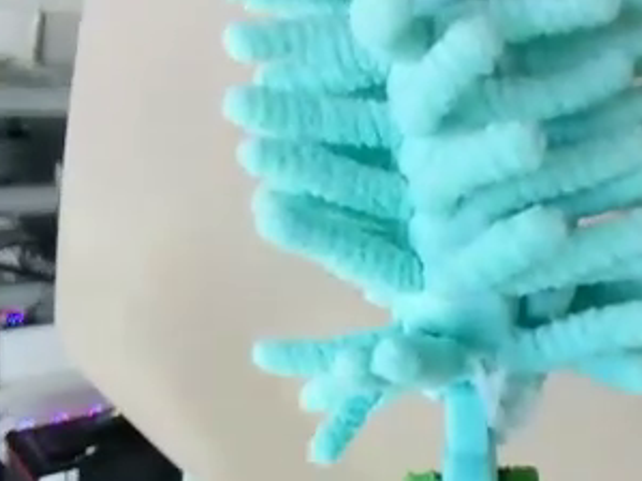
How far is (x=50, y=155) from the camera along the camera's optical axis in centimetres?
231.4

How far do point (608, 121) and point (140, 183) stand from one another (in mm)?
518

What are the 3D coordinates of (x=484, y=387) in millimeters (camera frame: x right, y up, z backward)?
(27, -24, -124)

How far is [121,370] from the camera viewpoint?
2.140 feet

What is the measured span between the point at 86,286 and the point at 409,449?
38.7 centimetres

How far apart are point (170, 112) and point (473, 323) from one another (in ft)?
1.556

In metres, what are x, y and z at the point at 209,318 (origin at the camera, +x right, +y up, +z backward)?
(-0.079, -0.054, -0.543)

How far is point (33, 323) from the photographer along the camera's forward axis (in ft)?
6.875

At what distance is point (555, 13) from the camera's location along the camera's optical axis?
0.116 meters

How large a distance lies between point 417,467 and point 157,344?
0.877ft

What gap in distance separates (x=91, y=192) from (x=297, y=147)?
56.8cm

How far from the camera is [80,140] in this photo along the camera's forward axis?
2.236ft

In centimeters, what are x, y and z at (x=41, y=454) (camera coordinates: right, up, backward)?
(-73.5, -54.2, -189.5)

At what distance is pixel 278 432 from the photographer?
495 millimetres

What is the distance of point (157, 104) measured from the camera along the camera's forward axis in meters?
0.576

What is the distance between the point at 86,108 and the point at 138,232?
5.50 inches

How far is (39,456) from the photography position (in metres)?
1.883

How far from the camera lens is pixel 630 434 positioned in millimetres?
317
